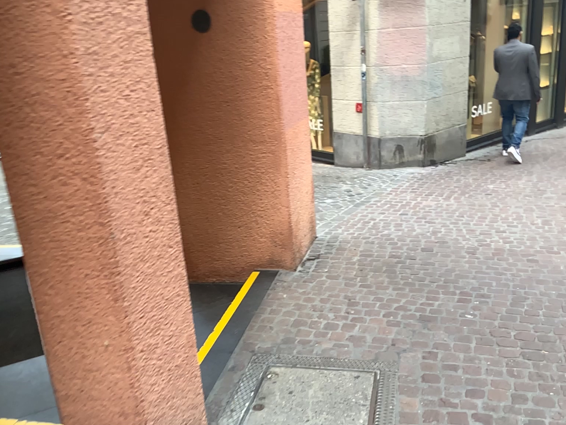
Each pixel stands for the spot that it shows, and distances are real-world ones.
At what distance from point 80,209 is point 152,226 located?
0.26 m

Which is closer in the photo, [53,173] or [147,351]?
[53,173]

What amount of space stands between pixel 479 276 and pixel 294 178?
1.46 m

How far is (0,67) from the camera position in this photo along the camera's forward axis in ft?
5.23

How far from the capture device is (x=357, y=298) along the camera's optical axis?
3.73m

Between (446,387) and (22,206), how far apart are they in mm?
1970

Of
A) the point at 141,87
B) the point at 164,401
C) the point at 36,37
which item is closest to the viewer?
the point at 36,37

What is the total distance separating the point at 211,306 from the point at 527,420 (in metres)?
2.18

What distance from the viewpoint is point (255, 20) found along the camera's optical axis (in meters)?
3.80

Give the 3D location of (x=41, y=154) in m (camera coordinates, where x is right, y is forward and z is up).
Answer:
(-0.67, 1.65, 0.16)

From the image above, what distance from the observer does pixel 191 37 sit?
12.9 feet

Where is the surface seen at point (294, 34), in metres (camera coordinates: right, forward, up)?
(0.08, 4.10, 1.23)

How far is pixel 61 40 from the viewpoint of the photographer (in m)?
1.52

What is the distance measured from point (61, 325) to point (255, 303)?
1.98m

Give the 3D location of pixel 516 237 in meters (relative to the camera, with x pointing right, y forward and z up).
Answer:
(1.92, 4.81, -0.20)

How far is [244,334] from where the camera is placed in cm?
330

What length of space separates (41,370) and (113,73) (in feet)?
7.72

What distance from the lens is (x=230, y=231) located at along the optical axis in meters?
4.32

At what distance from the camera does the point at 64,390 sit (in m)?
1.90

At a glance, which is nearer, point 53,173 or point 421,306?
point 53,173

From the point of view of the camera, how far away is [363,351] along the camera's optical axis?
10.0ft

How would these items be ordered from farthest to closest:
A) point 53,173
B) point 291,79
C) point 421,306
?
1. point 291,79
2. point 421,306
3. point 53,173
